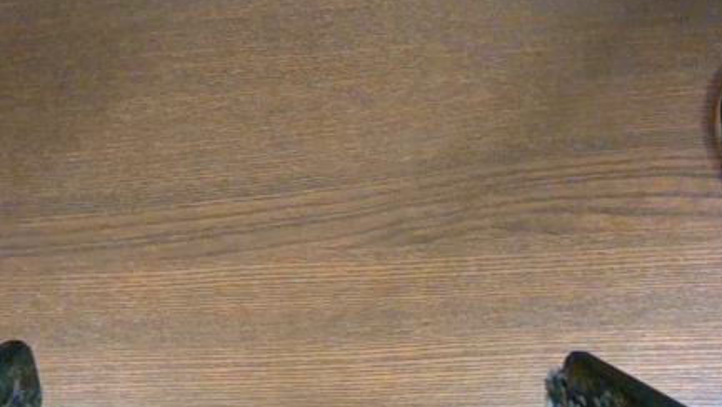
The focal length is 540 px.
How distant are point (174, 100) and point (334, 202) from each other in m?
0.116

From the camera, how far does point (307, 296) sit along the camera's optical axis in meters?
0.304

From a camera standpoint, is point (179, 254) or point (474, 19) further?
point (474, 19)

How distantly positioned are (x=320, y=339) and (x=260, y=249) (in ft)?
0.197

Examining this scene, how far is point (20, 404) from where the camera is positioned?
0.084 meters

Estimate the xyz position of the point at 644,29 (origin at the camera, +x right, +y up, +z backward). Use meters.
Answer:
(0.164, 0.102, -0.328)

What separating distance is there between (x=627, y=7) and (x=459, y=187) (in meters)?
0.148

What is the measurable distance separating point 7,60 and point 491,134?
11.91 inches

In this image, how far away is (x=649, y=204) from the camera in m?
0.314

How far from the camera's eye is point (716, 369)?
0.303 metres

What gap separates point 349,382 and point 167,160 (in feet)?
0.538

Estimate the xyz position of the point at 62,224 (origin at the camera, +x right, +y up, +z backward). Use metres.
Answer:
(-0.178, -0.012, -0.306)

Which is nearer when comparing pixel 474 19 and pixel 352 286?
pixel 352 286

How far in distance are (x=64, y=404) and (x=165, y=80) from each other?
7.74 inches

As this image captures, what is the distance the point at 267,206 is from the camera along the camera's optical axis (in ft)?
1.017

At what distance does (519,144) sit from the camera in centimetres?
31.7

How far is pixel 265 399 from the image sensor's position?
29.6 centimetres

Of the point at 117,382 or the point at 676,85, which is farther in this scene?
the point at 676,85

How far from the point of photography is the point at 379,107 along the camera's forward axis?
0.319 meters

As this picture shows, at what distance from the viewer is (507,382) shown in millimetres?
300

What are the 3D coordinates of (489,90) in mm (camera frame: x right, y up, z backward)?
(74, 66, -321)
